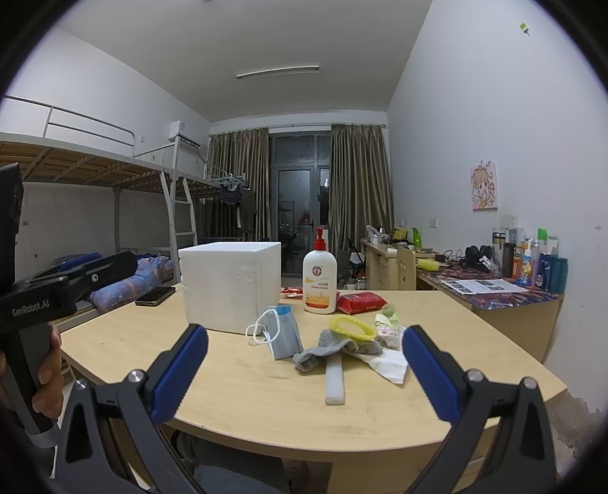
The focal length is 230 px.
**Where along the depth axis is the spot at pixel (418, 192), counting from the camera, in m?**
2.38 m.

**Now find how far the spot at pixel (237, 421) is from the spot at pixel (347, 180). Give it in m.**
3.86 m.

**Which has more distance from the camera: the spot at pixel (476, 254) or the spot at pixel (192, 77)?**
The spot at pixel (192, 77).

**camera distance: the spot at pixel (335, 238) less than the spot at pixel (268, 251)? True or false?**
False.

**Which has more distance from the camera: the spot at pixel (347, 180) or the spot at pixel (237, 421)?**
The spot at pixel (347, 180).

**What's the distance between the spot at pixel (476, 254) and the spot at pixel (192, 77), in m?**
3.84 m.

